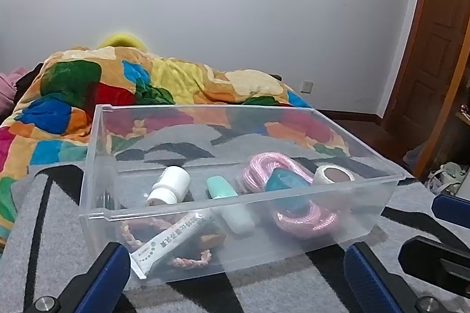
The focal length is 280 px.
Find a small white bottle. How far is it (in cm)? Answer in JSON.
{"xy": [170, 189], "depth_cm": 22.9}
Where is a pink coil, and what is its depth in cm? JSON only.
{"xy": [318, 220], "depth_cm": 20.4}
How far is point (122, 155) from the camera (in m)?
0.279
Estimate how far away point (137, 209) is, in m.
0.138
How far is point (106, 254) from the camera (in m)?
0.094
